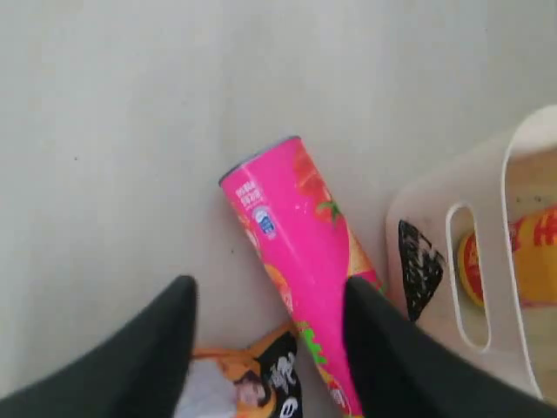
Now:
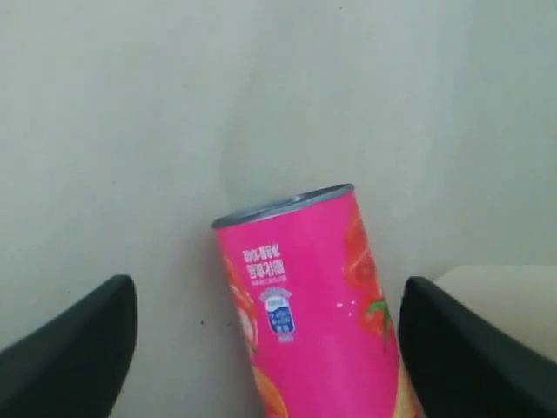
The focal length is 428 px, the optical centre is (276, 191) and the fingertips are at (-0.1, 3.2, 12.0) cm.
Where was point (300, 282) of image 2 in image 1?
[271, 199]
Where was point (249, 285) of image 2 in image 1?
[245, 211]
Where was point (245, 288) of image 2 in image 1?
[244, 214]
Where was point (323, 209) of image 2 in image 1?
[275, 152]
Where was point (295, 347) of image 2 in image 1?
[278, 238]
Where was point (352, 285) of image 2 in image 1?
[304, 194]
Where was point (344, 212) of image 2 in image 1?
[290, 151]
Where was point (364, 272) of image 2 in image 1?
[311, 185]
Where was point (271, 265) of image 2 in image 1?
[253, 194]
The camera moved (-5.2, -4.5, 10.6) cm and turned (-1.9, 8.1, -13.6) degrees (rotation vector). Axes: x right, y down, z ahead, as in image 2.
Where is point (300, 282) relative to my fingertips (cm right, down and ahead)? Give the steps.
Match in image 1: (271, 199)
Lens distortion: small
Without the rotation = (271, 199) rotated by (1.9, -8.1, 13.6) degrees = (210, 176)
Shift in y = 176 - 282 = -106 px
Pixels from centre = 176 - 191 = -15 px
Depth = (focal length * move down - pixels from centre * move ahead) / shift = (428 * (-4.5) - (-15) * 10.6) / (-106) = (-1926 - (-159)) / (-106) = -1767 / (-106) = 16.7 cm
Right of the camera = (x - centre x) * depth / focal length = (300 - 276) * 16.7 / 428 = 0.9 cm
Down from the camera = (y - centre y) * depth / focal length = (282 - 191) * 16.7 / 428 = 3.6 cm
Offset = (right, down, depth) - fingertips = (0.9, 3.6, 16.7) - (-0.1, 3.2, 12.0) = (1.0, 0.4, 4.7) cm
Is that point where the fingertips would close? no
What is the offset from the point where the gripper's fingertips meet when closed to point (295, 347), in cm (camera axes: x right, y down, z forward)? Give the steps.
Match in image 1: (278, 238)
Lens distortion: small
Without the rotation = (278, 238) rotated by (1.9, -8.1, 13.6) degrees = (208, 216)
Shift in y = 216 - 347 = -131 px
Pixels from centre = 216 - 191 = 25 px
Depth = (focal length * move down - pixels from centre * move ahead) / shift = (428 * (-4.5) - 25 * 10.6) / (-131) = (-1926 - 265) / (-131) = -2191 / (-131) = 16.7 cm
Right of the camera = (x - centre x) * depth / focal length = (295 - 276) * 16.7 / 428 = 0.7 cm
Down from the camera = (y - centre y) * depth / focal length = (347 - 191) * 16.7 / 428 = 6.1 cm
Offset = (right, down, depth) - fingertips = (0.7, 6.1, 16.7) - (-0.1, 3.2, 12.0) = (0.8, 2.9, 4.7) cm
Is that point where the fingertips would close? no
